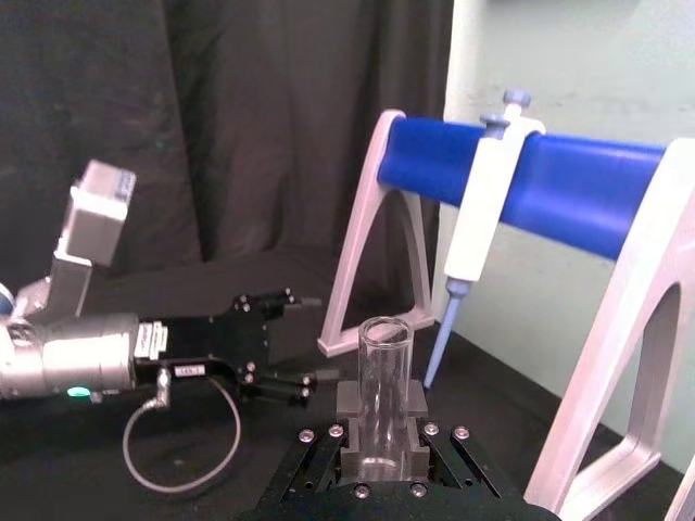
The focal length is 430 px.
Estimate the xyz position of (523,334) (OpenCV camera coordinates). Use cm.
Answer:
(34.6, 14.4, 83.4)

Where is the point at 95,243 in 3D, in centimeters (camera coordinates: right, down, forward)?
(-13.5, -0.9, 22.7)

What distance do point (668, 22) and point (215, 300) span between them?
71.2cm

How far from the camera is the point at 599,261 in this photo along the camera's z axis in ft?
2.214

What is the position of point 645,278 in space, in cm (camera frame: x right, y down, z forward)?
(16.4, 0.9, 23.3)

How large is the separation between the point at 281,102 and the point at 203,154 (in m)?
0.158

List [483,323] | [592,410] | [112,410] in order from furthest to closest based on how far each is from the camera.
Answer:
[483,323] > [112,410] > [592,410]

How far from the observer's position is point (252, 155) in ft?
2.384

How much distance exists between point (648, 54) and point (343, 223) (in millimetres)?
531

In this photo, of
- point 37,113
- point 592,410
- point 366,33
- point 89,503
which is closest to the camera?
point 592,410

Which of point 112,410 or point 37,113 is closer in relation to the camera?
point 112,410

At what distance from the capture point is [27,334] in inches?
10.82

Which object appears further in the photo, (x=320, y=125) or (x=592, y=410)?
(x=320, y=125)

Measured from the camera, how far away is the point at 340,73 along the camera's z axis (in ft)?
2.408

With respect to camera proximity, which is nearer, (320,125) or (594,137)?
(594,137)

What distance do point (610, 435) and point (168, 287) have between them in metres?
0.603

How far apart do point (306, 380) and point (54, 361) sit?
0.172 m

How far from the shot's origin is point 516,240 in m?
0.797

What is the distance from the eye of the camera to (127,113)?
23.77 inches

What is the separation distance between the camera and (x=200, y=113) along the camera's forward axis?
2.171 feet

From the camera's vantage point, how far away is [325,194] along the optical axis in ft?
2.644

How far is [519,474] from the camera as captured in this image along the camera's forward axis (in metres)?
0.369

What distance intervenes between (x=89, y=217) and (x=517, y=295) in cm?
76.7
